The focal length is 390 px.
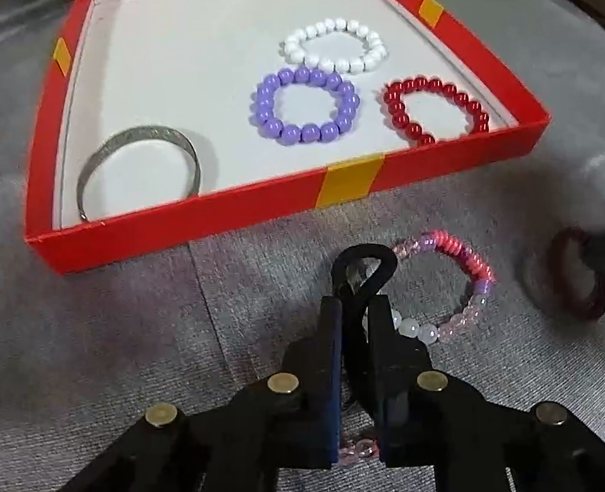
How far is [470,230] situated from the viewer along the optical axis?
0.560ft

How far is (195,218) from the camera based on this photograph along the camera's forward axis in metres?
0.146

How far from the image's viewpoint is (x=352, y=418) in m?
0.127

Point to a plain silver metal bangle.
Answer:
[139, 171]

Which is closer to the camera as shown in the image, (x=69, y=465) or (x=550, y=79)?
(x=69, y=465)

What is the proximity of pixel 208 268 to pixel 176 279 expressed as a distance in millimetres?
14

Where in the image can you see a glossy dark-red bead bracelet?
(434, 107)

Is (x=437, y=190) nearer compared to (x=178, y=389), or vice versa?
(x=178, y=389)

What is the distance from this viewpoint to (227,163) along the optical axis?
0.584 ft

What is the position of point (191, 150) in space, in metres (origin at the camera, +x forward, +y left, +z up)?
(0.175, 0.053, 0.044)

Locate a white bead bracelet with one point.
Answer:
[335, 44]

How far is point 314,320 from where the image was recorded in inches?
5.70

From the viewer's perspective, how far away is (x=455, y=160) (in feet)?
0.581

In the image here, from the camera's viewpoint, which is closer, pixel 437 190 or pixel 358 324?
pixel 358 324

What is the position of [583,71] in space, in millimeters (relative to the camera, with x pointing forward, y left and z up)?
(296, -290, 178)

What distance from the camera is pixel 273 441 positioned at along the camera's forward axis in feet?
0.235

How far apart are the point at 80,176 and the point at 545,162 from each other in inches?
10.28

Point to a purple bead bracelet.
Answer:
(305,104)

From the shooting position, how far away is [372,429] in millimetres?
125

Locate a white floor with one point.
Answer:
(241,151)

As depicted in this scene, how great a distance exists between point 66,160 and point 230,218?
0.326 ft

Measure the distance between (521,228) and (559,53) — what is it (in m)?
0.285
